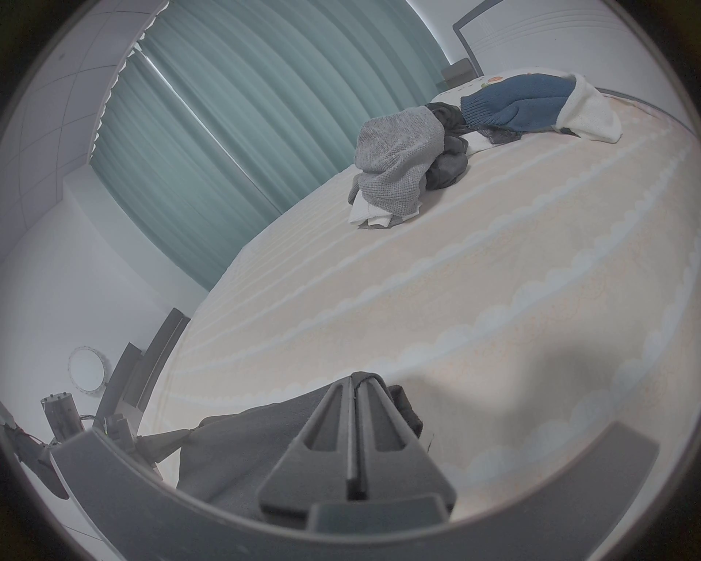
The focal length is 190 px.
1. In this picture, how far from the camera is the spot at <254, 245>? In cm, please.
100.3
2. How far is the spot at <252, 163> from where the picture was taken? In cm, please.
121.9
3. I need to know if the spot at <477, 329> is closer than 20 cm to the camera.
Yes.
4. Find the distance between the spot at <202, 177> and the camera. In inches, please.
48.6
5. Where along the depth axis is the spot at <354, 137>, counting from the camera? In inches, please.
44.4
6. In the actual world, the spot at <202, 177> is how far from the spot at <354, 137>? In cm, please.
130.5
